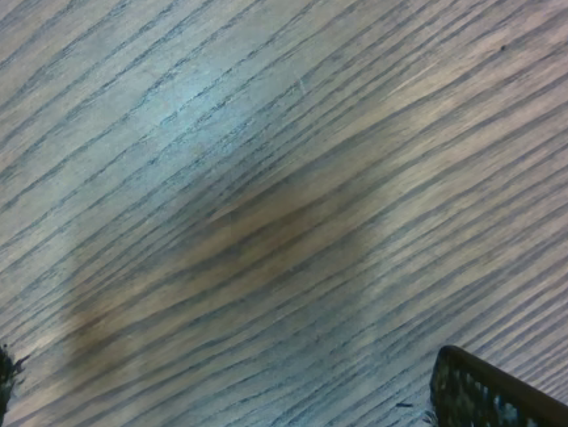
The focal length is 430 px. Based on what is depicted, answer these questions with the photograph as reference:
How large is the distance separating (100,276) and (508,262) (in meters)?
0.145

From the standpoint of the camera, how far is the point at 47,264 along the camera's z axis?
0.142 meters

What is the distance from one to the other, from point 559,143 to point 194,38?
132 mm

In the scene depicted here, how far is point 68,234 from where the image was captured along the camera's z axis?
0.143 m

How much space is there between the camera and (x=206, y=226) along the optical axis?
148 mm

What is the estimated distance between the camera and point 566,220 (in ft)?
0.537

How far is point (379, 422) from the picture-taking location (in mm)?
161

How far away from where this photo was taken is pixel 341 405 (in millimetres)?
159

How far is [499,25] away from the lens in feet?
0.511

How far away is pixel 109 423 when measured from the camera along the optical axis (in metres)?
0.149

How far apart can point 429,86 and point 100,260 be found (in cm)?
13.1

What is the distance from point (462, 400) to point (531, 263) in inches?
3.59

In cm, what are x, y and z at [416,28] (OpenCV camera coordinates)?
(4.5, -6.4, 15.2)

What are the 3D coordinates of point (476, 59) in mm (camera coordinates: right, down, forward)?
(66, -53, 156)

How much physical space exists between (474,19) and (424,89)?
0.096 feet

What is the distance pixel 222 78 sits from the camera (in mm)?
145

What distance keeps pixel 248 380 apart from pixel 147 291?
0.160 feet

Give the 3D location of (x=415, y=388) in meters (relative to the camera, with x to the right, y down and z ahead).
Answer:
(0.047, 0.063, 0.162)
